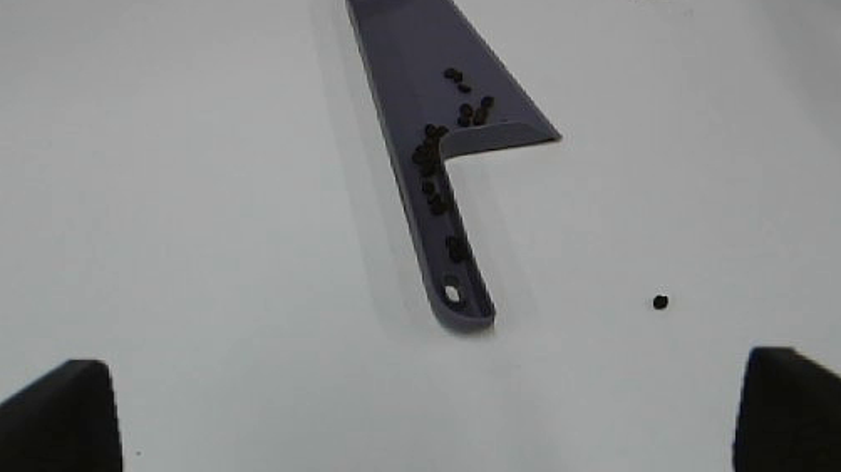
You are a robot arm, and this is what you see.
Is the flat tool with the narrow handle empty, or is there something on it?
It isn't empty; a number of small dark pieces are lying on it.

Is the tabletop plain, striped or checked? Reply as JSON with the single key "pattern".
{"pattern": "plain"}

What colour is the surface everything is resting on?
White or very pale grey

Looking at the image, does the loose bean @ (660, 303) sit to the right of the end effector? Answer yes or no.
yes

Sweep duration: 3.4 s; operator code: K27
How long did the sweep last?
The sweep lasted 3.4 seconds.

What advance is still needed to bring the fingertips level with the loose bean @ (660, 303)? Report lengths in centimetres. Roughly is fine. Number only.
29

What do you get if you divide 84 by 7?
84 divided by 7 is 12.

